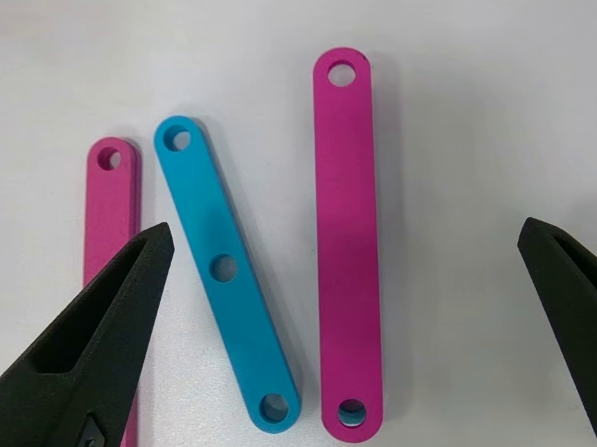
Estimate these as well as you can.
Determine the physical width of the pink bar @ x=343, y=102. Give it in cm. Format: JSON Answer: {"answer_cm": 1.9}
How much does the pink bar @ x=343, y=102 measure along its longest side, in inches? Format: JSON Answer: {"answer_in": 5.1}
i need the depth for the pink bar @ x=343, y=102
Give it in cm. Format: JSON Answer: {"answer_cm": 15.3}
